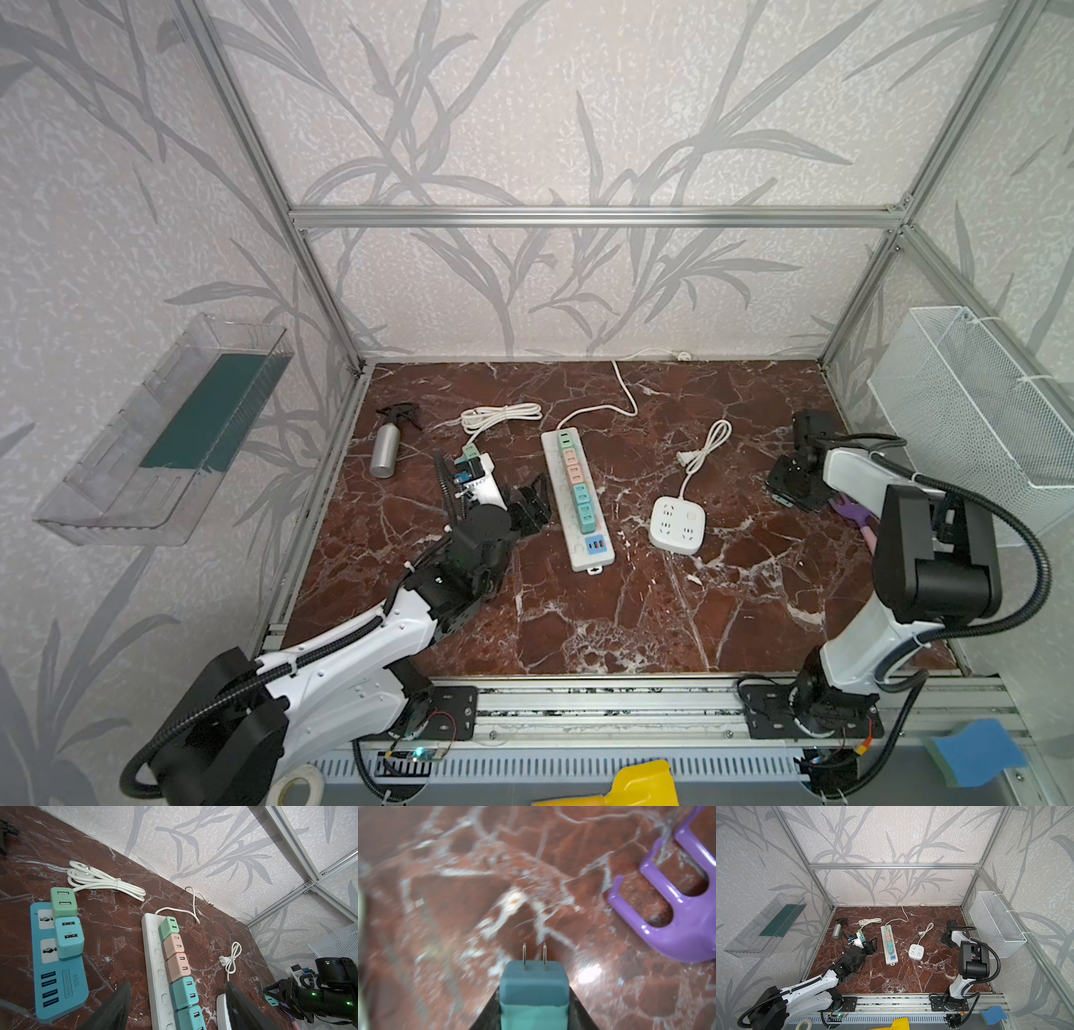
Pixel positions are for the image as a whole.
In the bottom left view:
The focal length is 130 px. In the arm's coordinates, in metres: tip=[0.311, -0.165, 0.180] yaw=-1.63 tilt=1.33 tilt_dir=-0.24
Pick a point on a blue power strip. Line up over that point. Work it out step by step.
Blue power strip: at (57, 980)
Spot straight below the gripper: (111, 1025)
Gap right in the picture: about -0.087 m
Gap up in the picture: about 0.033 m
Picture right, in the arm's axes = (cos(yaw), sin(yaw)) = (cos(-1.63), sin(-1.63)) = (-0.059, -0.998)
Picture up, in the arm's axes = (-sin(yaw), cos(yaw)) = (0.998, -0.059)
Move = gap right * picture right + gap up * picture up = -0.087 * (-0.059, -0.998) + 0.033 * (0.998, -0.059) = (0.038, 0.085) m
Goal = tip + move = (0.311, -0.165) + (0.038, 0.085) = (0.349, -0.080) m
Distance to move = sqrt(0.038^2 + 0.085^2) = 0.093 m
Lined up to begin with (within 0.02 m)? 0.093 >= 0.02, so no
